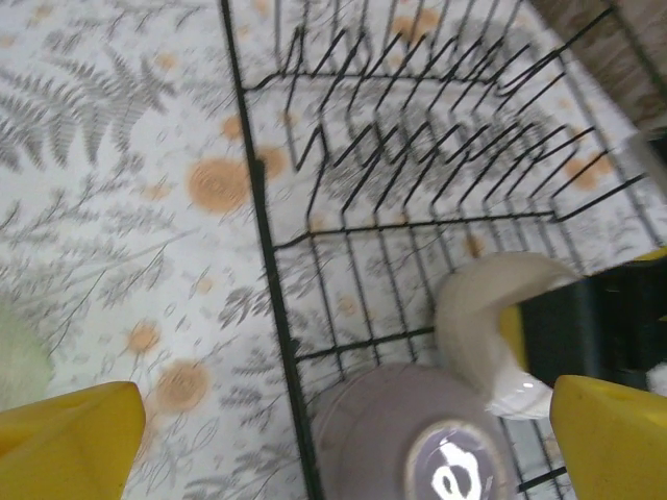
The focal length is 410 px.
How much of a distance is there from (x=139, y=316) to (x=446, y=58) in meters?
0.391

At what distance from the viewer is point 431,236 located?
0.339 metres

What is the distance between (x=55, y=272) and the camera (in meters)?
0.248

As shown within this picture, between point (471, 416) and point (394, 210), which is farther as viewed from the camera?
point (394, 210)

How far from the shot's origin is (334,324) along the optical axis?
0.286 meters

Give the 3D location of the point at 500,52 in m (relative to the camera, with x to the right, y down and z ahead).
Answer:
(0.190, -0.230, 0.467)

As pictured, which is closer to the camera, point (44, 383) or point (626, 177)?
point (44, 383)

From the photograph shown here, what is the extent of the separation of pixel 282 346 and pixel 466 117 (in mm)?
293

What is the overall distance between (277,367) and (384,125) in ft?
0.767

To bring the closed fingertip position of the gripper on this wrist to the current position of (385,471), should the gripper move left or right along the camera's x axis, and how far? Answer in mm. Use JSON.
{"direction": "right", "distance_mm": 19}

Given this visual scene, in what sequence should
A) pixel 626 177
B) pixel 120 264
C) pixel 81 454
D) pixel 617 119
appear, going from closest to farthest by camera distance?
pixel 81 454 < pixel 120 264 < pixel 626 177 < pixel 617 119

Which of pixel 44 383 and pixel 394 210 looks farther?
pixel 394 210

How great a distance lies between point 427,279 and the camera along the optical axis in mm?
322

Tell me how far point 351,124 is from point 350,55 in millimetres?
80

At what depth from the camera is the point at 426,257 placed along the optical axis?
0.330 metres

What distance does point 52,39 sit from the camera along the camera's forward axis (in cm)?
30.9

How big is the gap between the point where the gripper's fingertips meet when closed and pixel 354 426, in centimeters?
11.2

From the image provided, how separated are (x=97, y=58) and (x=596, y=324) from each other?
376 millimetres

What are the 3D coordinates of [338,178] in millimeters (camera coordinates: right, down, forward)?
(1, -59, 335)

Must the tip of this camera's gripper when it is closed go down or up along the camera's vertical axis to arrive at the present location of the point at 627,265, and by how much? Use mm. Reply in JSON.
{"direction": "up", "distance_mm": 28}

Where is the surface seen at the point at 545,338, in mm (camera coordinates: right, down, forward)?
(98, 41, 189)

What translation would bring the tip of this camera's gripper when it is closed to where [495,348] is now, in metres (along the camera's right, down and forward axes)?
(0.091, 0.023, 0.142)

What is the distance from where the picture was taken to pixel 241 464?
0.237 metres

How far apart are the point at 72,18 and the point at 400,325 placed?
0.354 metres

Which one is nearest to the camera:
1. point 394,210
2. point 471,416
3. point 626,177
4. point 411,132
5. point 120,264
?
point 471,416

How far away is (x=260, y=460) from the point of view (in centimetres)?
24.1

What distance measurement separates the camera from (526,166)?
40.5 centimetres
